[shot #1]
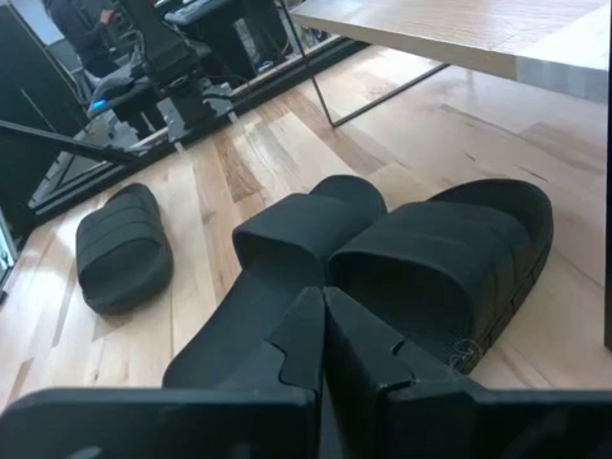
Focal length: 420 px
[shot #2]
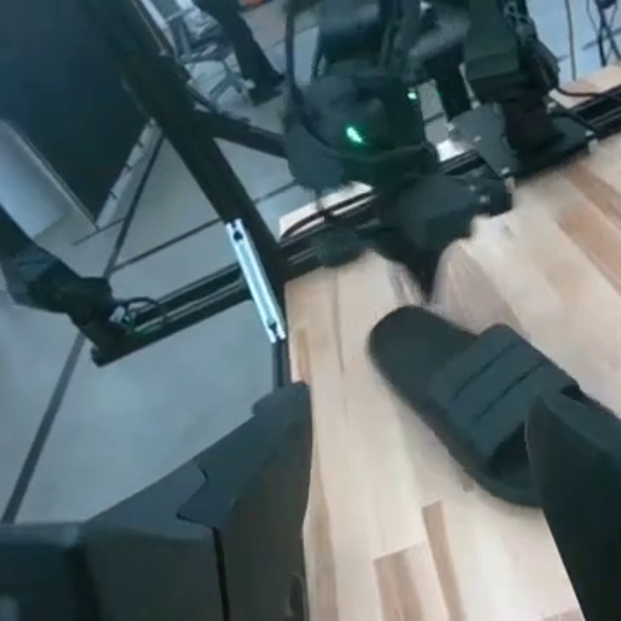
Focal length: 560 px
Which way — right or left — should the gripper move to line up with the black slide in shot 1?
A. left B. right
A. left
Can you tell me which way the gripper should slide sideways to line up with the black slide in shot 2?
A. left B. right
B. right
